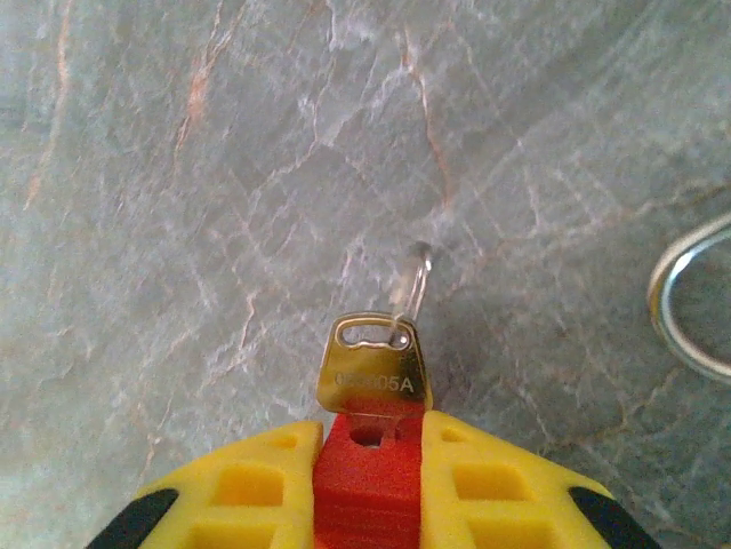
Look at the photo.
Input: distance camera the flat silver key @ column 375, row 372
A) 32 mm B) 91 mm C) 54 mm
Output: B
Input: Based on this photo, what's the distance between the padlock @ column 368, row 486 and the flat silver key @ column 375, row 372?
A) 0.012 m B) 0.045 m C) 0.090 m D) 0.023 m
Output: D
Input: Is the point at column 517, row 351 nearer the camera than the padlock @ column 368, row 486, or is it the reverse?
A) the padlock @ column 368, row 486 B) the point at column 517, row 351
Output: A
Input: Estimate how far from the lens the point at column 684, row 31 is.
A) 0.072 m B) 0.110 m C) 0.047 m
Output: A
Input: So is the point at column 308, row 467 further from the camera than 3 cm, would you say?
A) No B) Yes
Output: B
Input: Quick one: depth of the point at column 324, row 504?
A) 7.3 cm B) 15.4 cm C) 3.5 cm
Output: A
